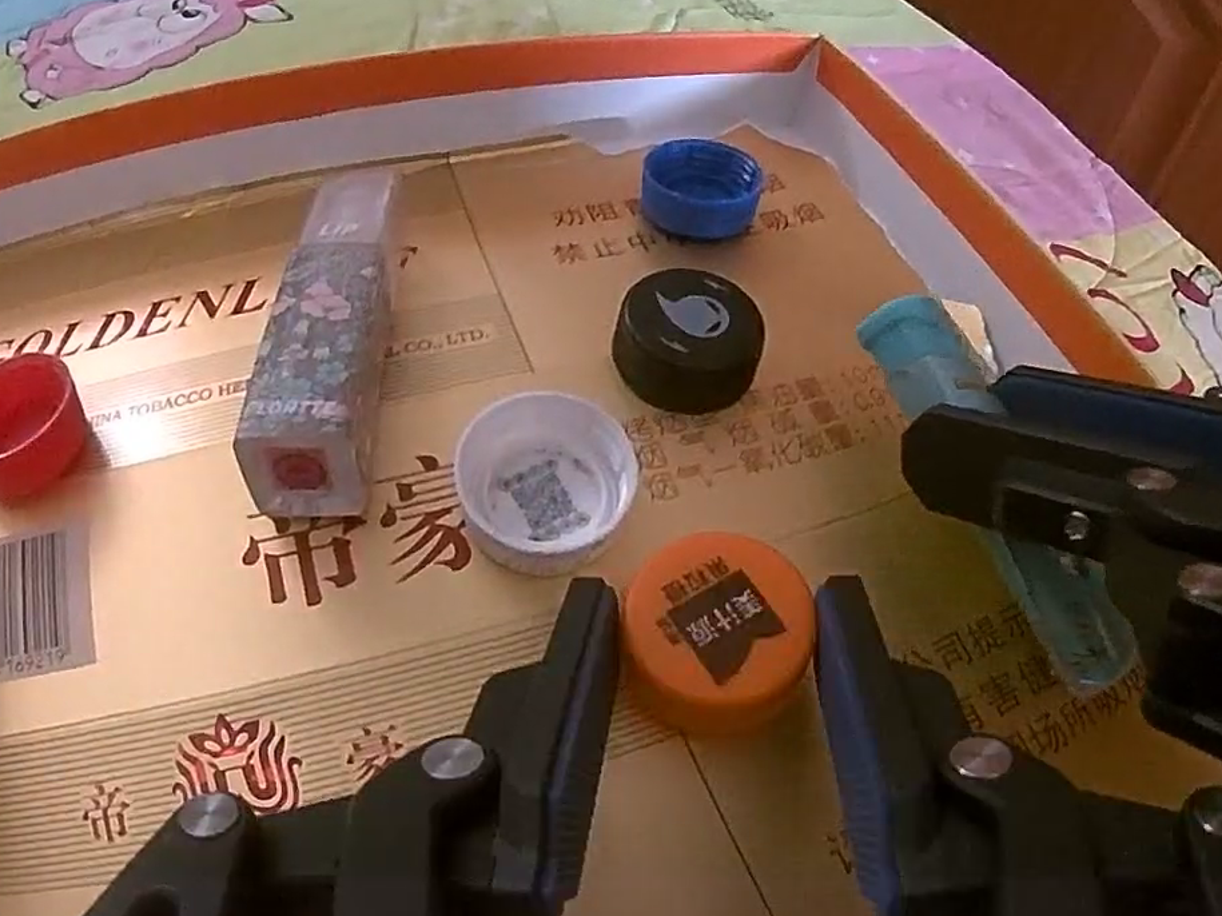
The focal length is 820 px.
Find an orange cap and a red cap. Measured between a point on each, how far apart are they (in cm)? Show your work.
Orange cap: at (716, 616), depth ≈ 11.7 cm
Red cap: at (19, 429), depth ≈ 11.4 cm
Gap in the image plane ≈ 13.6 cm
Depth gap = 11.7 − 11.4 = 0.3 cm
Distance = √(gap in the image plane² + depth gap²) = √(13.6² + 0.3²) = 13.6 cm
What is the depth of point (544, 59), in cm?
19.9
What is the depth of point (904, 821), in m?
0.072
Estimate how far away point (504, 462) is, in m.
0.132
